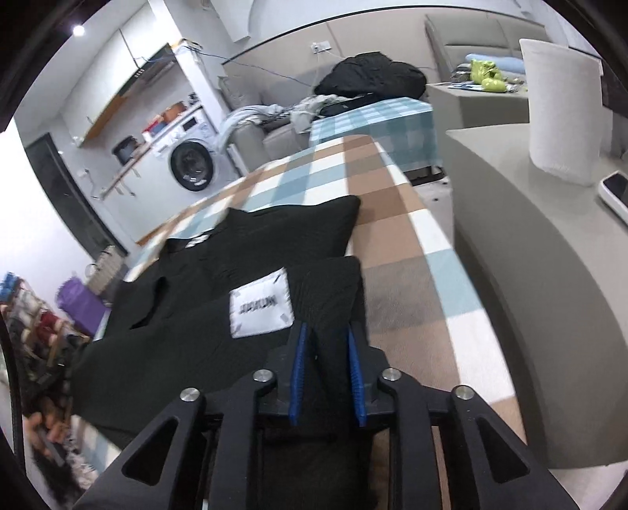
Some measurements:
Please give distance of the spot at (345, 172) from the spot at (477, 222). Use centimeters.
23.7 cm
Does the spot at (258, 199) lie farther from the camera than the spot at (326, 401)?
yes
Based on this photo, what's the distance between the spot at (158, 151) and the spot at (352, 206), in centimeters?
284.9 cm
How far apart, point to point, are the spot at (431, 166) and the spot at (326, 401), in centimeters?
125.5 cm
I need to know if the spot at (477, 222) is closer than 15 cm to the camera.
no
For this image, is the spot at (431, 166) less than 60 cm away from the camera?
no
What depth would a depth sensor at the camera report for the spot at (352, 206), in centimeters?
28.0 cm
